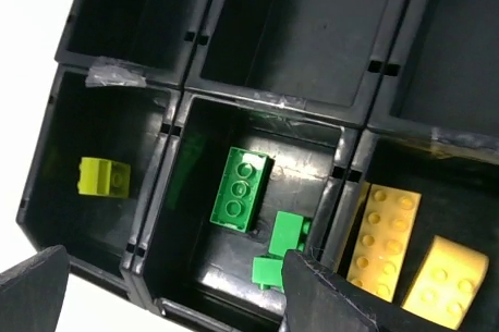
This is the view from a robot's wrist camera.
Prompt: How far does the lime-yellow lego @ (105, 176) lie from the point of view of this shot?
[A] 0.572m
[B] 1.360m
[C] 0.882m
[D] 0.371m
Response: D

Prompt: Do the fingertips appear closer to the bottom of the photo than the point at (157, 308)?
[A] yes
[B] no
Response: B

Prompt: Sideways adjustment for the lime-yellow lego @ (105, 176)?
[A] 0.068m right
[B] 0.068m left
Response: B

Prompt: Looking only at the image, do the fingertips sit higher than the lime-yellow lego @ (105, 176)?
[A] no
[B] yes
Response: A

